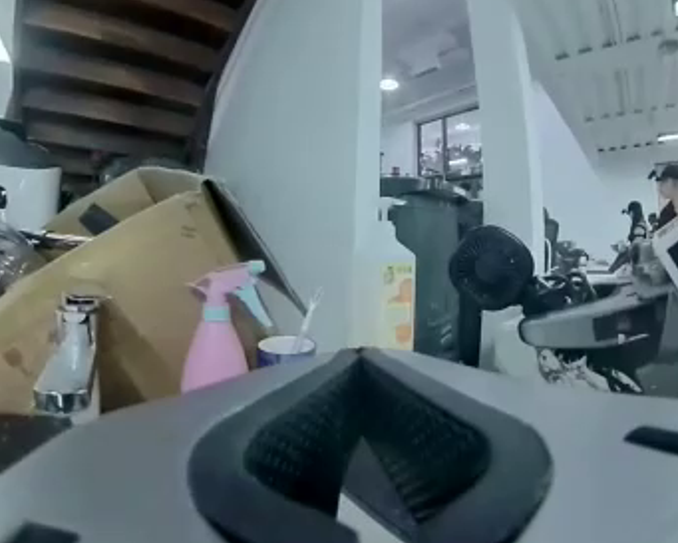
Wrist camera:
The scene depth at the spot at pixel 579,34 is 1.58 meters.
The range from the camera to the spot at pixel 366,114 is 0.79 meters.
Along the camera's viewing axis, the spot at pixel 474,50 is 1.24 meters out.
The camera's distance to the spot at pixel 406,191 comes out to 1.01 meters.
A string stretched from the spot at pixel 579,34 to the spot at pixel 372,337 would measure 3.07 meters.
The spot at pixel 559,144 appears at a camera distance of 4.29 meters.
